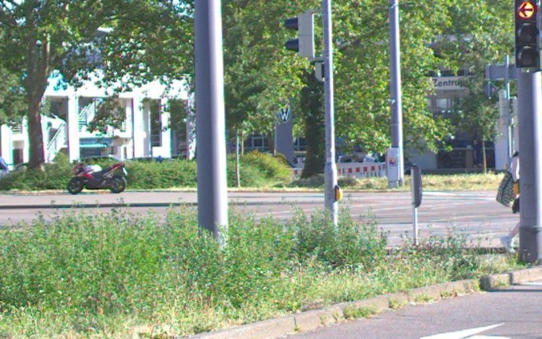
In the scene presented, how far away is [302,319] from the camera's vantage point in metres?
17.6

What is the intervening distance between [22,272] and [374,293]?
309cm

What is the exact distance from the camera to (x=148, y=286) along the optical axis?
56.5ft

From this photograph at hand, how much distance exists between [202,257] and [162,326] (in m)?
2.12

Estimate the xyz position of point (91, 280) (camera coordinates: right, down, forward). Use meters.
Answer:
(-1.41, 0.87, 18.17)

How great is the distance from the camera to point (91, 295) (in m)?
18.0

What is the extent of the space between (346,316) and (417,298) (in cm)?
212

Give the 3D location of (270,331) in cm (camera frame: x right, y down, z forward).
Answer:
(0, 116, 1657)

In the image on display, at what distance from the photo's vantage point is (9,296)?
18.7 metres

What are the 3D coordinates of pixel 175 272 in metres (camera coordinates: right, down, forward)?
(-0.85, 0.91, 20.53)

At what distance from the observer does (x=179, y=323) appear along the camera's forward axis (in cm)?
1695

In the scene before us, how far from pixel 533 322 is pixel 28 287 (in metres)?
4.07

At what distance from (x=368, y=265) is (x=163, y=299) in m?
7.15

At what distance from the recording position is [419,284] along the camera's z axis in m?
21.2

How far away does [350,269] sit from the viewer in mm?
23408

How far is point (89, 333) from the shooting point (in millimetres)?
17361

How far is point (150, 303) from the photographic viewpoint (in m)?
17.2
